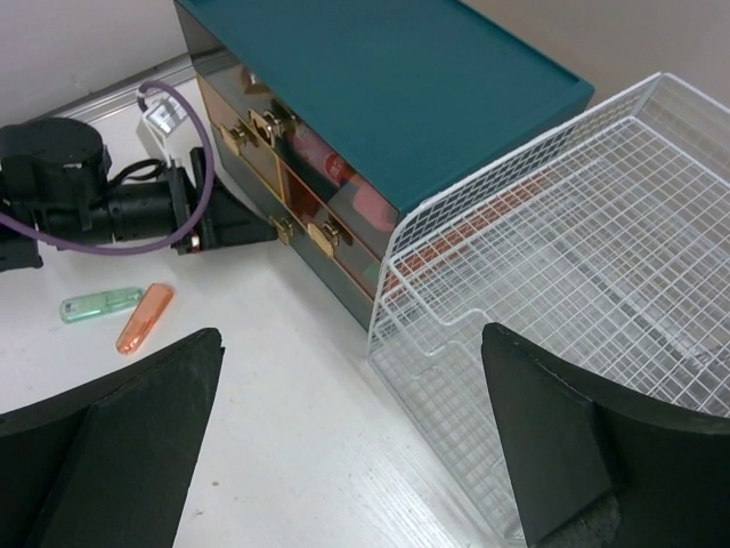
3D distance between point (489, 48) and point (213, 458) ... 46.4cm
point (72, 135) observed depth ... 35.6cm
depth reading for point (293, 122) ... 37.3cm
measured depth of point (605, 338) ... 52.3cm
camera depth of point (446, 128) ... 35.1cm
